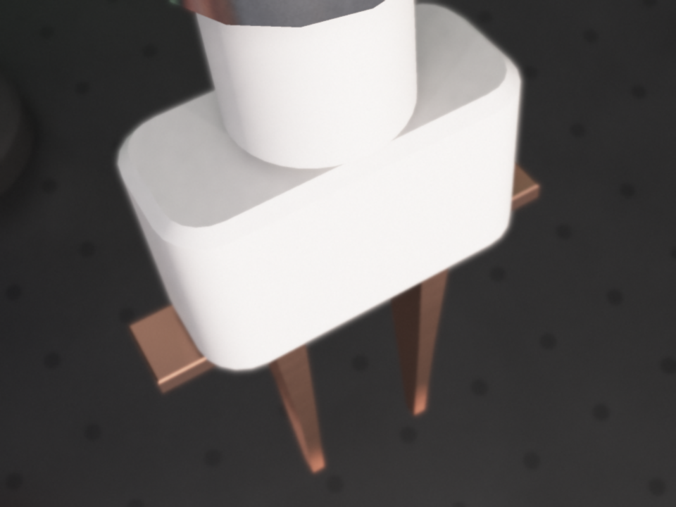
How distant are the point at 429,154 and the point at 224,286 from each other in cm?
5.7

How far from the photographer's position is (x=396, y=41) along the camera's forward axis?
7.75 inches

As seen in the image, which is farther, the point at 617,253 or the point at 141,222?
the point at 617,253

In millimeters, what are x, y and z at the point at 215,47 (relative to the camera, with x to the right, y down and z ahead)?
(-25, -42, 196)

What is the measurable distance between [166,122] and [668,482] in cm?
39.5

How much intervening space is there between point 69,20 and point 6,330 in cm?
20.7

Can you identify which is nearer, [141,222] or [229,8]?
[229,8]

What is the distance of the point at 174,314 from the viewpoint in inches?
10.45

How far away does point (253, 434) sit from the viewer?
527mm

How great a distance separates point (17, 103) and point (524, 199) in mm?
374

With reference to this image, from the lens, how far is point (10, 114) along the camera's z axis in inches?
21.80

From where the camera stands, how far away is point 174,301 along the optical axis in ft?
0.825

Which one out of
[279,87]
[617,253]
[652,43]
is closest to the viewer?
[279,87]

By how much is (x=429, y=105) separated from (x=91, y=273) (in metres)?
0.375

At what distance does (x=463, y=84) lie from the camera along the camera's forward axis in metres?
0.229

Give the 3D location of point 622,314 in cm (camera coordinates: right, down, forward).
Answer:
(16.3, 3.5, 54.9)

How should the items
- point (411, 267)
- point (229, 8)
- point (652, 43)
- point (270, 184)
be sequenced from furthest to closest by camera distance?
point (652, 43)
point (411, 267)
point (270, 184)
point (229, 8)

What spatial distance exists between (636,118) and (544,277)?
122mm

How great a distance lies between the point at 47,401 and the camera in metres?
0.533

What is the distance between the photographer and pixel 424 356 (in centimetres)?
32.6

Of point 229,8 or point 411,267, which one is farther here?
point 411,267

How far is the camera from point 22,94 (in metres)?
0.576

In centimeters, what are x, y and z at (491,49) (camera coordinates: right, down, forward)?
(3.8, -5.0, 23.5)
